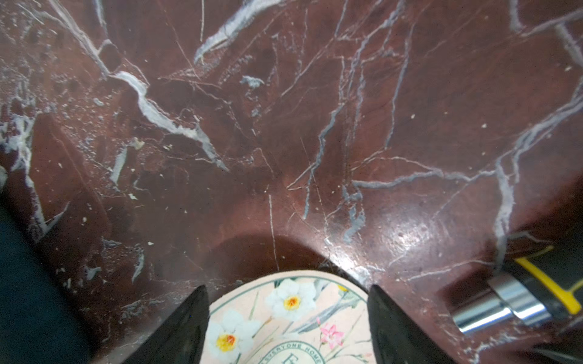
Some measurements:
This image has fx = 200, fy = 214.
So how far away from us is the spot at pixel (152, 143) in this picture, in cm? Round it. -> 16
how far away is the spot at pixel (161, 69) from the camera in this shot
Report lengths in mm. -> 148
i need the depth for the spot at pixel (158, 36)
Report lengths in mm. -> 145
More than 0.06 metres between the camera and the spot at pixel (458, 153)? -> Yes
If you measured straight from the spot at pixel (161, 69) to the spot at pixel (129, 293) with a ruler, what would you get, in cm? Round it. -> 19
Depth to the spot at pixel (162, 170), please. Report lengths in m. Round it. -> 0.16
